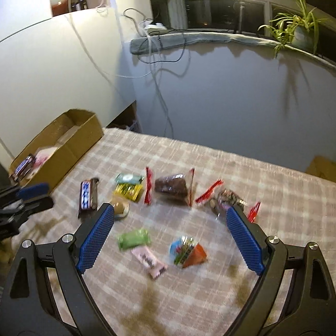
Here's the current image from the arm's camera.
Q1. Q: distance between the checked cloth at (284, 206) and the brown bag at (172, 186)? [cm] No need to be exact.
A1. Approximately 18 centimetres

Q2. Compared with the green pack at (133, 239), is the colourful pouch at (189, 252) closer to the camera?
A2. Yep

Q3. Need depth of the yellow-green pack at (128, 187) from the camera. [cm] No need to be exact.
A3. Approximately 25 centimetres

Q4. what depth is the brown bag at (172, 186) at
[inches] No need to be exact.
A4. Approximately 8 inches

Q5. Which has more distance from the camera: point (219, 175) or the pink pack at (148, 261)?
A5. Point (219, 175)

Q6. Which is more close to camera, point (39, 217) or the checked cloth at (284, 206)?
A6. The checked cloth at (284, 206)

